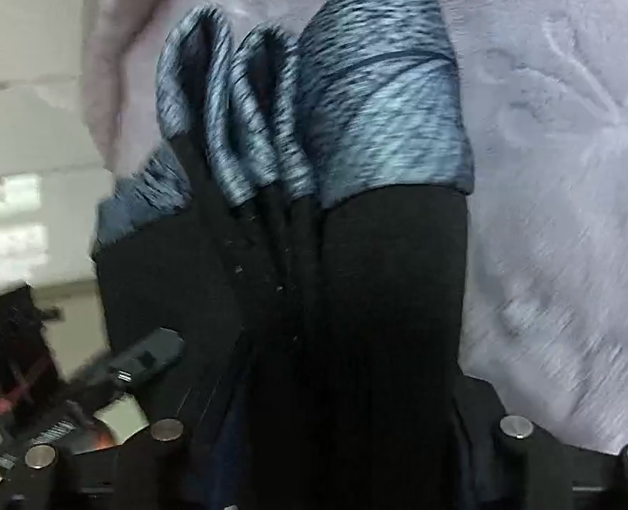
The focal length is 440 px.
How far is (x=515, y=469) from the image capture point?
0.226 feet

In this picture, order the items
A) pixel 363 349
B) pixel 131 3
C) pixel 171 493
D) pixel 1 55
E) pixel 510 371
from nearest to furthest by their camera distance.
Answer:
1. pixel 171 493
2. pixel 363 349
3. pixel 510 371
4. pixel 131 3
5. pixel 1 55

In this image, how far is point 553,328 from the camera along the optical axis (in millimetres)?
112

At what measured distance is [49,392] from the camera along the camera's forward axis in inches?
7.44

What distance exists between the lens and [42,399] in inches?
7.17

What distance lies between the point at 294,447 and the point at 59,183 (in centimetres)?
166.6

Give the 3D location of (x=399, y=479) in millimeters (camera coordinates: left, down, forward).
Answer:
(-18, 49, 86)

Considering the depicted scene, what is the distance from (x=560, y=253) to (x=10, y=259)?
175.5 centimetres

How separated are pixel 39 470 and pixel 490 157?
5.71 inches

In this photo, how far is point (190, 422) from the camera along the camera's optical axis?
8.3cm

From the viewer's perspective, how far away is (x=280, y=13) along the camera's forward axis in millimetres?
206

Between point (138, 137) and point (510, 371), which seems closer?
point (510, 371)

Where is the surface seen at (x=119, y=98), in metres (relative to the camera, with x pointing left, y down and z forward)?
(0.302, -0.235, 0.604)

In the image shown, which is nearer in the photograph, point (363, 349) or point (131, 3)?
point (363, 349)

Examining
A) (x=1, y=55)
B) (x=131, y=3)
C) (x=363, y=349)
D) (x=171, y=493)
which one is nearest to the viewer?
(x=171, y=493)

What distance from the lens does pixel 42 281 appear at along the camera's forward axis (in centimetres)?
146.0

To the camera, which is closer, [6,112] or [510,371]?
[510,371]

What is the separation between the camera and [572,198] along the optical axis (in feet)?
0.345

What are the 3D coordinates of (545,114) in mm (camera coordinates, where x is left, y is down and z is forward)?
(-66, -40, 109)

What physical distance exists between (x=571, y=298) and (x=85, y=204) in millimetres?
1693

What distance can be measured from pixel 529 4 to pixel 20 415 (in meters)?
0.254

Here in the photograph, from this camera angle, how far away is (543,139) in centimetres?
11.1
